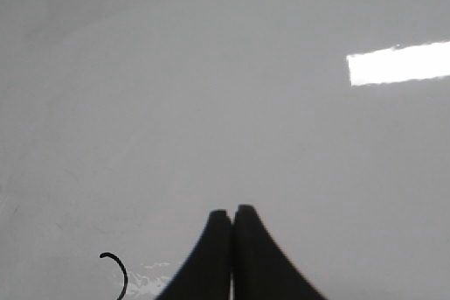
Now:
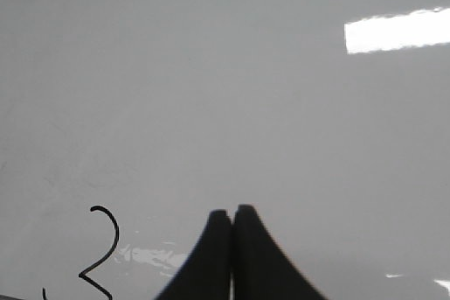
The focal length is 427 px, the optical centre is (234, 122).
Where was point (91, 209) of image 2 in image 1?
[100, 256]
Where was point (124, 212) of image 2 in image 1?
[133, 259]
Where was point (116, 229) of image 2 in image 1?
[125, 277]
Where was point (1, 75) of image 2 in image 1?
[15, 120]
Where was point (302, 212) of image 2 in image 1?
[308, 265]
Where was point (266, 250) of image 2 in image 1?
on the gripper
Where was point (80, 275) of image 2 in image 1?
out of view
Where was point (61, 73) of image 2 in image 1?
[74, 120]
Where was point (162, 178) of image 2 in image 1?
[170, 226]
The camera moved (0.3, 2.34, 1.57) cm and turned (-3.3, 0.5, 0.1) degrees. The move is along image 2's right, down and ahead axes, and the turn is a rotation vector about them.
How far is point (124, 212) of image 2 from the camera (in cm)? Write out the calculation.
Match in image 1: (133, 259)
Lens distortion: small
With the camera's turn undone = (133, 259) rotated by (3.3, -0.5, -0.1) degrees = (131, 233)
Disparity in y = 233 - 212 = 21 px
Pixels from centre = 233 - 122 = 111 px
Depth = (focal length * move down - pixels from centre * move ahead) / disparity = (427 * 2.34 - 111 * 1.57) / 21 = (999.18 - 174.27) / 21 = 824.91 / 21 = 39.3 cm
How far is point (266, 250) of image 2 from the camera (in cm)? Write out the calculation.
Match in image 1: it moves with the camera, so can't triangulate
Depth by eye: about 9.0 cm
